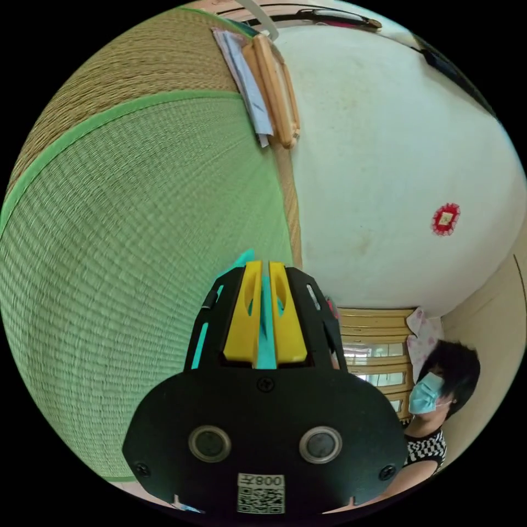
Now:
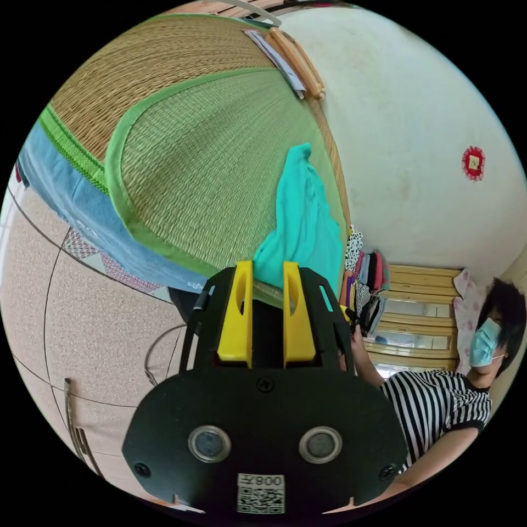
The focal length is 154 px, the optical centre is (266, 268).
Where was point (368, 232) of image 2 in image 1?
[320, 282]
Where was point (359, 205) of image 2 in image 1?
[313, 257]
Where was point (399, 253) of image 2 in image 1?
[350, 299]
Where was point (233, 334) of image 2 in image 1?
moved
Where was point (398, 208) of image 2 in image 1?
[352, 262]
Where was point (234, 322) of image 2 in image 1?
moved
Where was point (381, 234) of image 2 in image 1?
[332, 283]
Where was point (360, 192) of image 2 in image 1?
[316, 245]
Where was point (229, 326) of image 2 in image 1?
moved
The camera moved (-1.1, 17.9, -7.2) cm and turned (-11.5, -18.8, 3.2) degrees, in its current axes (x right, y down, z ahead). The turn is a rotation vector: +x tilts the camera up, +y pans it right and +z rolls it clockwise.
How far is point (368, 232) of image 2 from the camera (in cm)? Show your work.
Same point in image 1: (320, 282)
Lens distortion: too large to triangulate
Depth by eye ≈ 137.3 cm
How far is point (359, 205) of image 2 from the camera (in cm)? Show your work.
Same point in image 1: (313, 257)
Lens distortion: too large to triangulate
Depth by eye ≈ 114.0 cm
